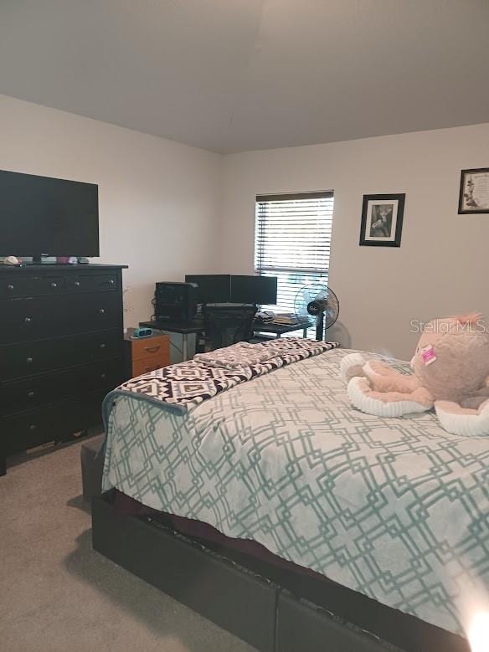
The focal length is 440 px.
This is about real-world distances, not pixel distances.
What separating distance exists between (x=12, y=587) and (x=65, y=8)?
2.57 m

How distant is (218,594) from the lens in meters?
1.63

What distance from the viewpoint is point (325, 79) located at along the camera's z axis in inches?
107

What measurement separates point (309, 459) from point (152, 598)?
0.98 metres

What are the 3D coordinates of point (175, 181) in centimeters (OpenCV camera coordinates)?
(-69, -145, 441)

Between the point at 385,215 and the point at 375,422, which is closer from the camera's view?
the point at 375,422

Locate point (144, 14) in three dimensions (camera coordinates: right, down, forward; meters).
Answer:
(-0.47, -1.45, 2.05)

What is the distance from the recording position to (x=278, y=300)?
15.8 ft

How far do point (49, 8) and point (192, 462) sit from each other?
2114 millimetres

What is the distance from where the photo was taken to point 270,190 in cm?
463

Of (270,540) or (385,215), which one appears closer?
(270,540)

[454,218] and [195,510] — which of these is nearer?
[195,510]

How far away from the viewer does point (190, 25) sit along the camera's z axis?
214 cm

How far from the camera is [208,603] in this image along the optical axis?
65.8 inches

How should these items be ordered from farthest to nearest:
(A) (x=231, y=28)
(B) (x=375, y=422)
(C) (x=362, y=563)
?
(A) (x=231, y=28), (B) (x=375, y=422), (C) (x=362, y=563)

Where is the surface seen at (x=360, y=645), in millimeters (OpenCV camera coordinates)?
(353, 975, 1344)

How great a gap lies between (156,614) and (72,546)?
0.62 metres

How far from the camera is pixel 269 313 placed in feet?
15.6

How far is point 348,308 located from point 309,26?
262 cm

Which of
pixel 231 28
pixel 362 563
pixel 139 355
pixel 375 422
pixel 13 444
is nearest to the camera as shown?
pixel 362 563

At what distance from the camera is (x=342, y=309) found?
434 centimetres

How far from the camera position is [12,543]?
2.15 meters

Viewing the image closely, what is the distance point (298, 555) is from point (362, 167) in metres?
3.53
